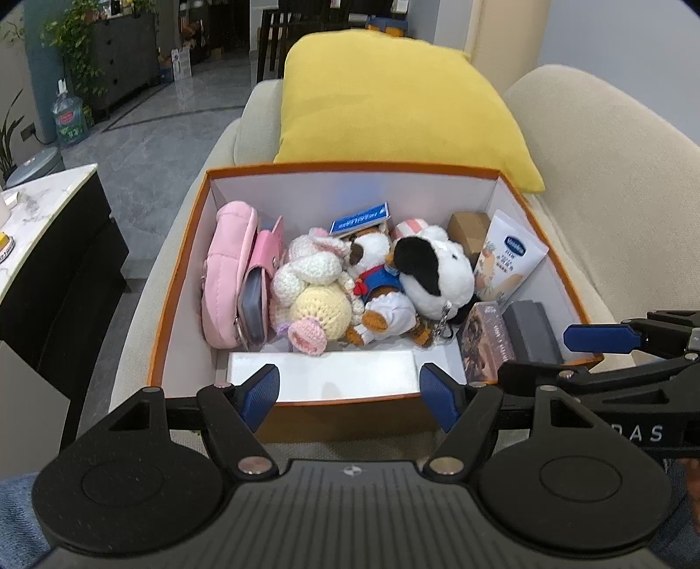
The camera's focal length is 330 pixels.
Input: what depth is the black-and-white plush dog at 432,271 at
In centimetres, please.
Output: 26.2 cm
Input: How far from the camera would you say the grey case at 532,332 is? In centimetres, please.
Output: 23.0 cm
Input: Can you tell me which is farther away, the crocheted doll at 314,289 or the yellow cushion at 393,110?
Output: the yellow cushion
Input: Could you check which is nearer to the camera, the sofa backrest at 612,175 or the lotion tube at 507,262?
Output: the lotion tube
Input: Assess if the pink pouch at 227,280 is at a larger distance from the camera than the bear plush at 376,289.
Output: no
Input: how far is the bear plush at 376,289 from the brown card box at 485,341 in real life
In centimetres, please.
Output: 10.1 cm
